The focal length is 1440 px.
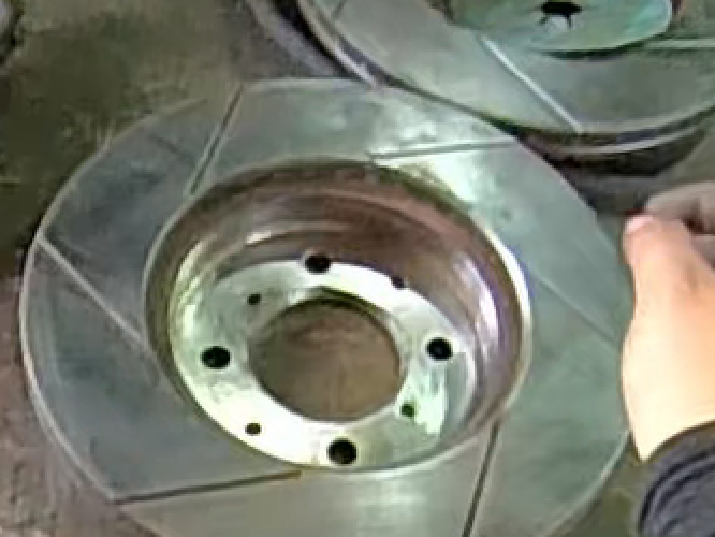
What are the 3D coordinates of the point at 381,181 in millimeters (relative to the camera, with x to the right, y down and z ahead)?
(11, -39, 658)

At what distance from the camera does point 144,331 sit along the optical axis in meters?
0.586

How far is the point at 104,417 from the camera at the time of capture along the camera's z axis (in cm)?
54.9

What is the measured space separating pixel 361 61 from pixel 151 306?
7.17 inches

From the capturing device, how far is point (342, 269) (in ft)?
2.175

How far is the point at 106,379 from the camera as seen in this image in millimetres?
563

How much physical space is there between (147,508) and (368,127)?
0.737 feet

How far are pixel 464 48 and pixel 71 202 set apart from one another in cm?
21.5

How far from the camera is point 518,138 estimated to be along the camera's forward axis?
694mm

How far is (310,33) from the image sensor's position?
726 millimetres

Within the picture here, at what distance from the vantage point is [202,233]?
0.632 m

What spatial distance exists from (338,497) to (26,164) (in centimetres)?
24.1

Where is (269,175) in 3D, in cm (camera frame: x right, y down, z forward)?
(-4.0, -4.2, 65.5)

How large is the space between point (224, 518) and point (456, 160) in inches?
8.45

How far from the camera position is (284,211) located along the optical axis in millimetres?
652

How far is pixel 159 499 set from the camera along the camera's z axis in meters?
0.533

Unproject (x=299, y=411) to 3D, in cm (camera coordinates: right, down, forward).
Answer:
(-2.5, 6.2, 61.9)

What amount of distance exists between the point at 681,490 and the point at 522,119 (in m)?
0.329
